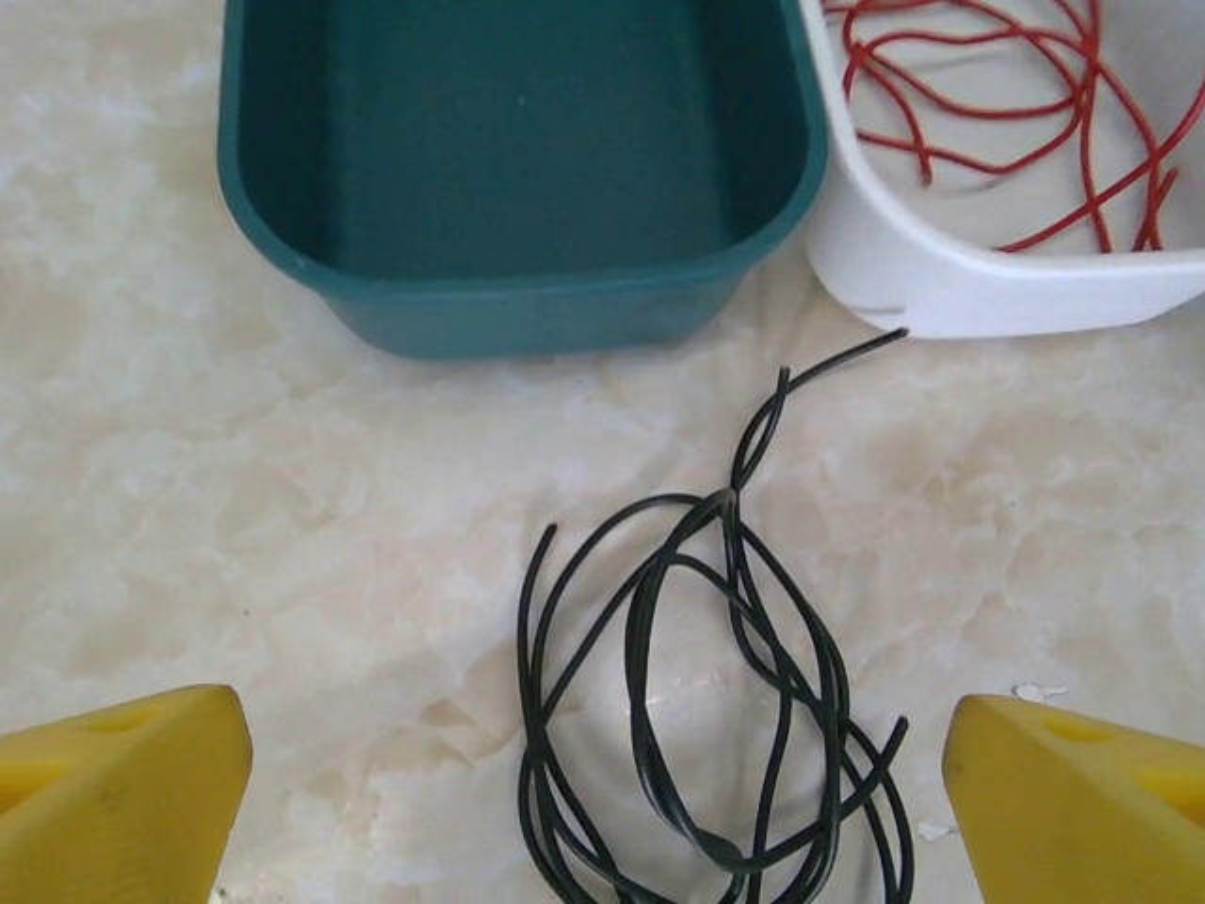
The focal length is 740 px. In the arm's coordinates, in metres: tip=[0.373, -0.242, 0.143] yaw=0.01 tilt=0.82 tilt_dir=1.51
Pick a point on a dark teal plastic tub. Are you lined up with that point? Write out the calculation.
Dark teal plastic tub: pixel (496, 177)
Spot straight below the gripper: (559, 735)
Offset right in the picture ~ -0.027 m
Offset up in the picture ~ 0.189 m
Picture right, in the arm's axes = (cos(yaw), sin(yaw)) = (cos(0.01), sin(0.01)) = (1.000, 0.010)
Picture up, in the arm's axes = (-sin(yaw), cos(yaw)) = (-0.010, 1.000)
Move = offset right * picture right + offset up * picture up = -0.027 * (1.000, 0.010) + 0.189 * (-0.010, 1.000) = (-0.029, 0.189) m
New position = tip + move = (0.373, -0.242) + (-0.029, 0.189) = (0.344, -0.053) m
Distance to move = sqrt((-0.029)**2 + 0.189**2) = 0.191 m
Lined up (within 0.02 m)? 0.191 >= 0.02, so no
